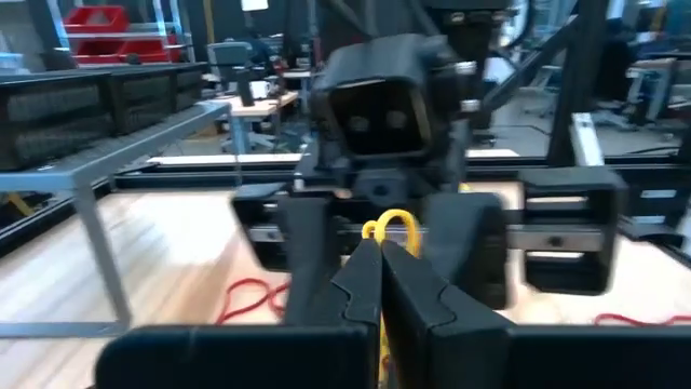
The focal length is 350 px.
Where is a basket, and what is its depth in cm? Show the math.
Position in the image: (56, 118)
Endpoints: (55, 74), (57, 156)
Apparent size = √((57 - 55)² + (156 - 74)²) = 82 px
Actual size ≈ 5.6 cm
Distance from the camera = focal length · actual size / apparent size = 350 · 5.6 / 82 = 23.9 cm
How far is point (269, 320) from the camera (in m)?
0.29
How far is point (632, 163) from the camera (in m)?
0.56
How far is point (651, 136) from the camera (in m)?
3.25
